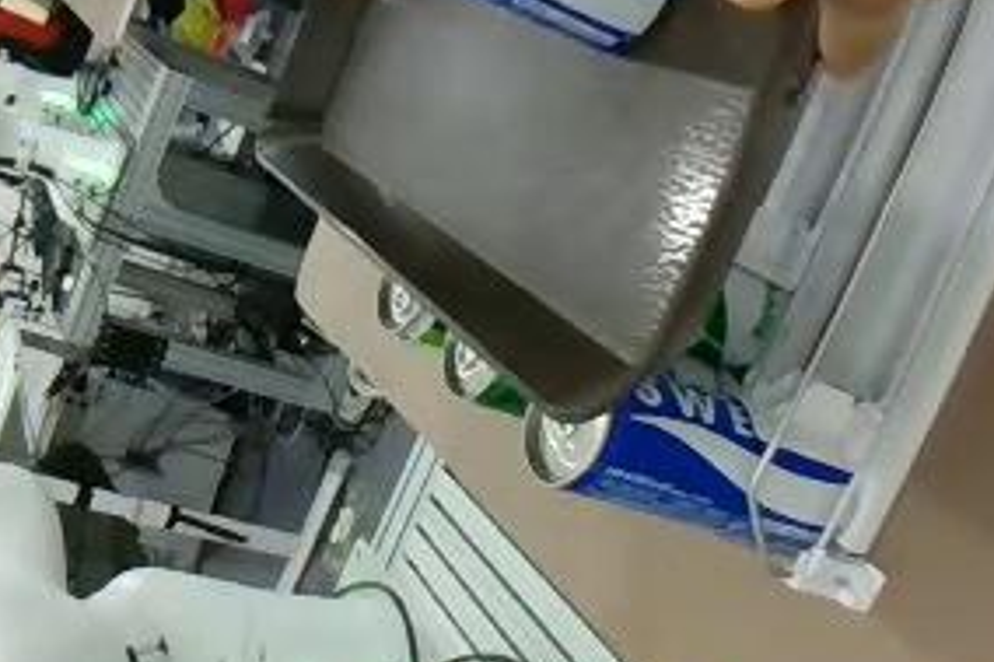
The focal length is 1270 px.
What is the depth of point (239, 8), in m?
4.500
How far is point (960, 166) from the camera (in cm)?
47.8
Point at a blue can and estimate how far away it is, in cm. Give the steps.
Pixel: (680, 453)
Opposite edges: (669, 517), (706, 389)
Size in pixels = √((706 - 669)² + (517 - 389)²) = 133 px
Real size ≈ 4.9 cm
Distance = focal length × real size / size in pixels = 1270 × 4.9 / 133 = 46.8 cm
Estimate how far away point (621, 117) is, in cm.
40.3
